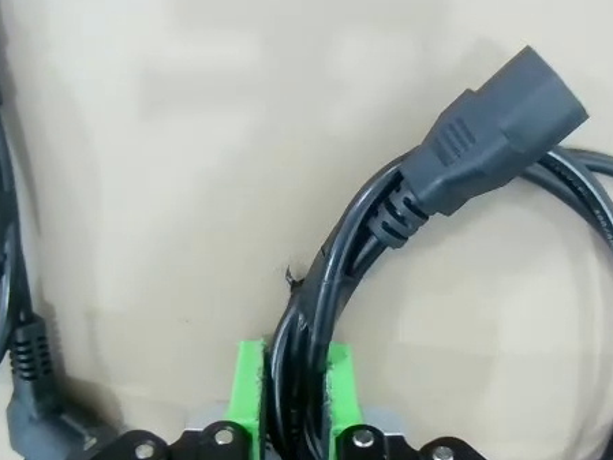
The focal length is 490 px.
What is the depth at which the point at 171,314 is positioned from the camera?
151mm

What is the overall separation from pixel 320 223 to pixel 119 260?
0.063 metres

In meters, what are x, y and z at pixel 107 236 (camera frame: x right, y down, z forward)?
(-0.062, 0.002, 0.145)

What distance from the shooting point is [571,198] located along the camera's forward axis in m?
0.139

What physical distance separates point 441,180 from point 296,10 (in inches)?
2.49

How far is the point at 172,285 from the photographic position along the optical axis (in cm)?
14.9

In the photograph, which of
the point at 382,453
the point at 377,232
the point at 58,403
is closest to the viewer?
the point at 382,453

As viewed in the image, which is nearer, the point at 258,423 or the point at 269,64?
the point at 258,423

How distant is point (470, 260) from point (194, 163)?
88mm

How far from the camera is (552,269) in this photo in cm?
14.7

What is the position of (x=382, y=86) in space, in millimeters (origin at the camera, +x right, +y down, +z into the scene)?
(21, -40, 134)

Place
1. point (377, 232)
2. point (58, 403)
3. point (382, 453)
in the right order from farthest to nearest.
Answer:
point (58, 403)
point (377, 232)
point (382, 453)

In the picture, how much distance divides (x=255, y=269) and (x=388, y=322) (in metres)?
0.044

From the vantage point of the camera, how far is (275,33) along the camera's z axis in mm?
131

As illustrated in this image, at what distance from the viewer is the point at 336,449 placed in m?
0.094

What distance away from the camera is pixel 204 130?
5.43 inches

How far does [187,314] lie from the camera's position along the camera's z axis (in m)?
0.151

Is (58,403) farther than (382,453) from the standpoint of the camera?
Yes

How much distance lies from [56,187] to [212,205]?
51mm

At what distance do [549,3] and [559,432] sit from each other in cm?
15.4

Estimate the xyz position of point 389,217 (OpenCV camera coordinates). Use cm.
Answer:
(2.1, -0.3, 12.2)

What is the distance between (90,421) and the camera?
0.484 ft

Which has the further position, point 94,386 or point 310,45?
point 94,386
